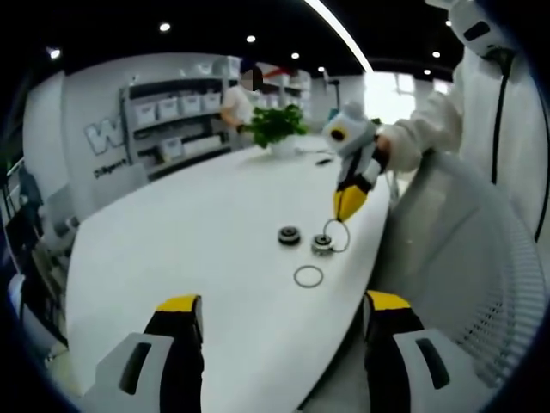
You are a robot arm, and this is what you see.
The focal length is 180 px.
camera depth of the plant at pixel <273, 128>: 88.9 cm
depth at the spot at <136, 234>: 40.6 cm
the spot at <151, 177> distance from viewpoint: 215.6 cm
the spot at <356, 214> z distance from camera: 40.2 cm
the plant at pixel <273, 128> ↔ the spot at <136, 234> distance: 79.4 cm
